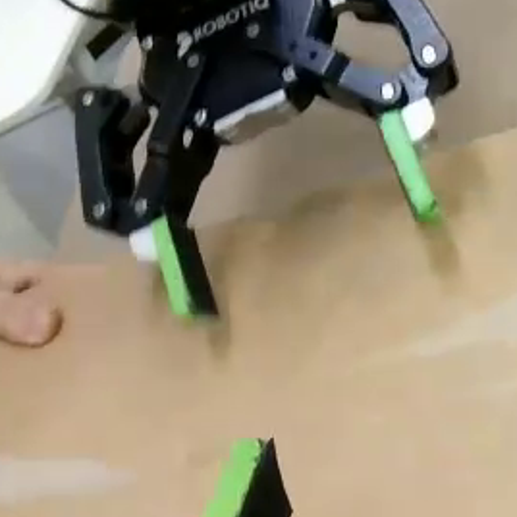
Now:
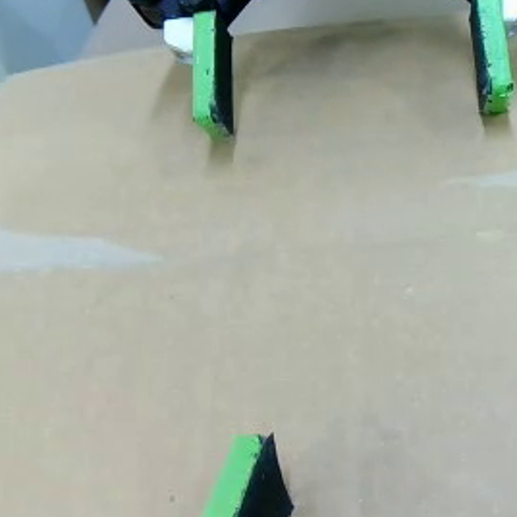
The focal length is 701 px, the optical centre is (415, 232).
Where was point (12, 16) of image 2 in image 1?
[13, 154]
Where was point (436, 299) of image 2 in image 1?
[347, 481]
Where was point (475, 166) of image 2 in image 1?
[373, 347]
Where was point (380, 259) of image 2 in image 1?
[301, 450]
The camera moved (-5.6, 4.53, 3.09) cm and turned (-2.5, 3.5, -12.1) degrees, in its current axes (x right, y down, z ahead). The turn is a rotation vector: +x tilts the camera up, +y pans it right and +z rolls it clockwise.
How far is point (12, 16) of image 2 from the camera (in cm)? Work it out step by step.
Match in image 1: (13, 154)
Lens distortion: too large to triangulate
Depth by eye ≈ 144.9 cm
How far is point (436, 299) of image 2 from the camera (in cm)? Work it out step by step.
Match in image 1: (347, 481)
Lens distortion: too large to triangulate
Depth by eye ≈ 18.6 cm
